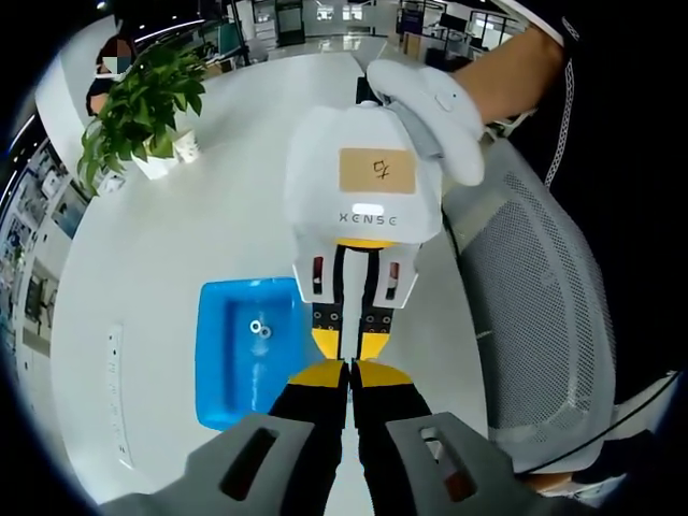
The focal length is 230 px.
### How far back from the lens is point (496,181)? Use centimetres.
26.4 centimetres.

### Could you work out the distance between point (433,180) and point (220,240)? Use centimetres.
~33.1 centimetres

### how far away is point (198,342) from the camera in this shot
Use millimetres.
It's roughly 194 millimetres from the lens.

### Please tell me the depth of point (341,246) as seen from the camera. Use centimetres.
That's 14.9 centimetres.

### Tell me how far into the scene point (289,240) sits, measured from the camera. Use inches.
The depth is 12.4 inches.

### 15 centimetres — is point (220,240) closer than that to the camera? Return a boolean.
False

